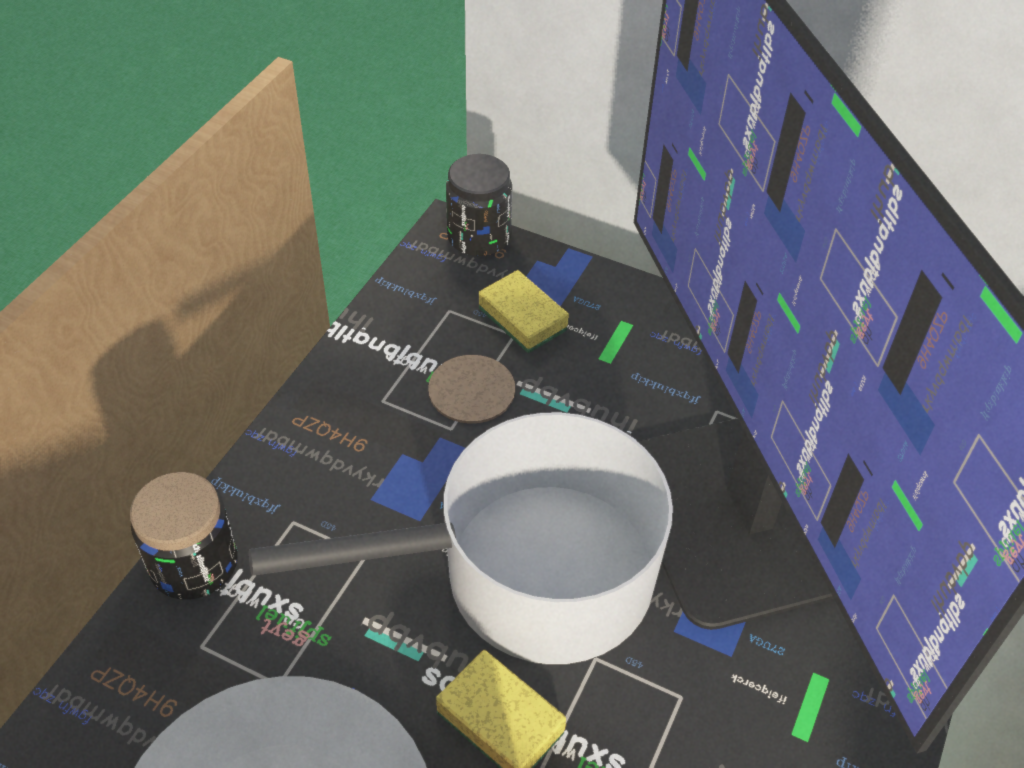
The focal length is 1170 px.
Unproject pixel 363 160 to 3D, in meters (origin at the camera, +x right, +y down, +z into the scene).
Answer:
(-0.364, -0.548, 2.861)

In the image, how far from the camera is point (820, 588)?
109.0 centimetres

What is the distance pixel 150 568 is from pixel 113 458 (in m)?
0.359

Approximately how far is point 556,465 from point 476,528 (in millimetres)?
99

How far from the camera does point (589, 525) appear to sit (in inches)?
44.76

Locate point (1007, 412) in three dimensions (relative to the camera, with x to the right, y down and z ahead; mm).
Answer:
(285, 16, 672)

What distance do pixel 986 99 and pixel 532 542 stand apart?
0.623 meters

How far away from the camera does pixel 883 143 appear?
741mm

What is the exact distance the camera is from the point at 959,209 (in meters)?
1.248

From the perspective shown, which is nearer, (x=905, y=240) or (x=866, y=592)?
(x=905, y=240)

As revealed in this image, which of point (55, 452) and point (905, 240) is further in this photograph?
point (55, 452)

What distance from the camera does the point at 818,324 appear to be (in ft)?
2.875

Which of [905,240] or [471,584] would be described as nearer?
[905,240]

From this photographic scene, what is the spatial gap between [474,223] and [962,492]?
73.2 cm

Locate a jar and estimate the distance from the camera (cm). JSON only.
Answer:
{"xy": [479, 204], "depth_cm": 132.0}

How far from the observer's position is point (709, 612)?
1071 mm

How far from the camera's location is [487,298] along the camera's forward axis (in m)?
1.302

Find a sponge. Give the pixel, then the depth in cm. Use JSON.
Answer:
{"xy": [523, 311], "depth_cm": 129.0}

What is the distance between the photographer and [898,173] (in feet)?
2.396
